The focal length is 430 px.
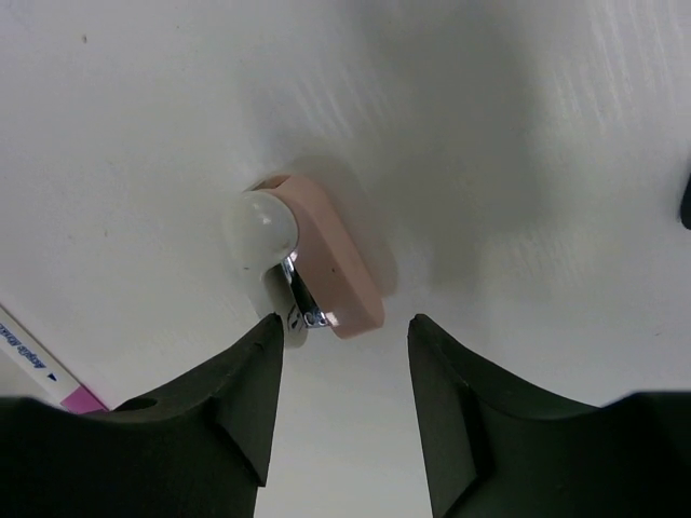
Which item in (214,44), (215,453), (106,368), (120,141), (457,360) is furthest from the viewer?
(106,368)

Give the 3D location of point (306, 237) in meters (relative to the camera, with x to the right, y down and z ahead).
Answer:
(-0.015, -0.008, 0.136)

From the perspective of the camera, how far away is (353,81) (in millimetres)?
136

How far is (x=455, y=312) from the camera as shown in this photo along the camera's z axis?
16.4cm

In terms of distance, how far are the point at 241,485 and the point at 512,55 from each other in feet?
0.438

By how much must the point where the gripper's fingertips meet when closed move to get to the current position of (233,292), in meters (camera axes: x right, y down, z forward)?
(-0.049, -0.009, 0.034)

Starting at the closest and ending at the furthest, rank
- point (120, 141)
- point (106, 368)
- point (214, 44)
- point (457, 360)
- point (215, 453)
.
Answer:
1. point (215, 453)
2. point (457, 360)
3. point (214, 44)
4. point (120, 141)
5. point (106, 368)

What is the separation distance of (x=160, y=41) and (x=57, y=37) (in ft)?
0.134

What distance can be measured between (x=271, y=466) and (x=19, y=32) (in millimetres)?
222

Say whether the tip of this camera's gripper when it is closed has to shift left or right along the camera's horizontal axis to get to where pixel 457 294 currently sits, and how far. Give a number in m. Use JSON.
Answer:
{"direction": "right", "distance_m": 0.042}

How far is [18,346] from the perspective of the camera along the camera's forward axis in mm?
219

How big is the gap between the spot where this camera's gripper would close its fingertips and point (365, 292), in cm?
1.4

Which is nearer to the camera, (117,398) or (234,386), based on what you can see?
(234,386)

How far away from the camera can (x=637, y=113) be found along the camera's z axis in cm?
12.3

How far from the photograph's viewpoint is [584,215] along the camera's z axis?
5.47 inches

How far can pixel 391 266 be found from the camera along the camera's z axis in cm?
16.2

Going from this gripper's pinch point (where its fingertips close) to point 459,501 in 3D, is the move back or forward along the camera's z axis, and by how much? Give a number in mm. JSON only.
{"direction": "back", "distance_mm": 66}

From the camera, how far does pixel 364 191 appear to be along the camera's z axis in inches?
5.95

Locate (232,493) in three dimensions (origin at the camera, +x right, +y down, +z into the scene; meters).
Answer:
(-0.024, 0.045, 0.083)

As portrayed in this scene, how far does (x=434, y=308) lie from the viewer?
166 mm

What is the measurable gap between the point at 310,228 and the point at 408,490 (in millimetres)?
155

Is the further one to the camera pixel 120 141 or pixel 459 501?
pixel 120 141

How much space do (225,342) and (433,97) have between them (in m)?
0.138

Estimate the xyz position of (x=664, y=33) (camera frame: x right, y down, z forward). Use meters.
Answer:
(0.084, -0.063, 0.114)

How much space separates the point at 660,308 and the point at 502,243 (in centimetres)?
5.9

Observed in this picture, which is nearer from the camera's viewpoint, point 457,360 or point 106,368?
point 457,360

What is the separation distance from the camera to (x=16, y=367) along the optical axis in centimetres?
23.9
